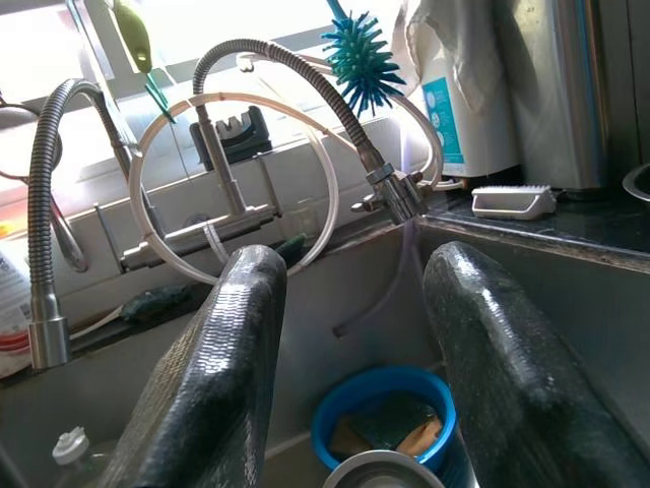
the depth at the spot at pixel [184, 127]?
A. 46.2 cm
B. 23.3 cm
A

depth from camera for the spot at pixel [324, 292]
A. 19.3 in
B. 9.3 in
A

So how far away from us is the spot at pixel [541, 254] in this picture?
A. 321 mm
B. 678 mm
A

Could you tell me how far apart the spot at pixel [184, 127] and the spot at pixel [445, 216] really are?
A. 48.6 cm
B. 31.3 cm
B

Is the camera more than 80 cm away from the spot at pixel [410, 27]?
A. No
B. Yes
A

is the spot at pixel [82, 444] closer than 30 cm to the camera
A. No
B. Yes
A

